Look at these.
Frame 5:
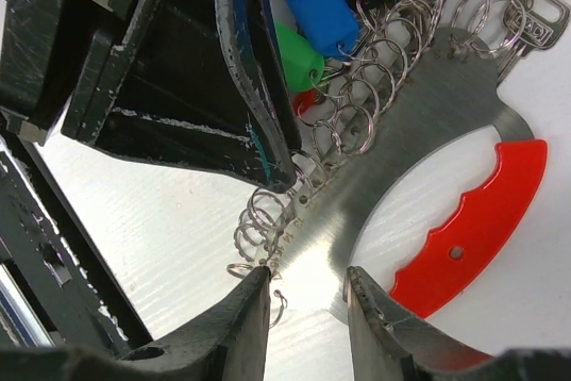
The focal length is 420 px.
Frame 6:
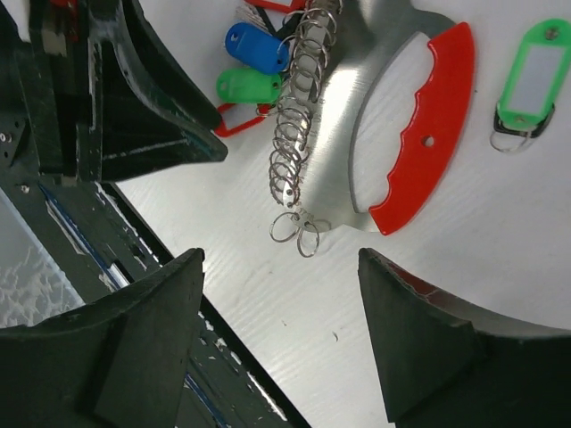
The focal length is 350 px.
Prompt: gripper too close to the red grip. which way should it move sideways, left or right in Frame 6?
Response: left

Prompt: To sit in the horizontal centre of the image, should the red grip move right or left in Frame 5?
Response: left

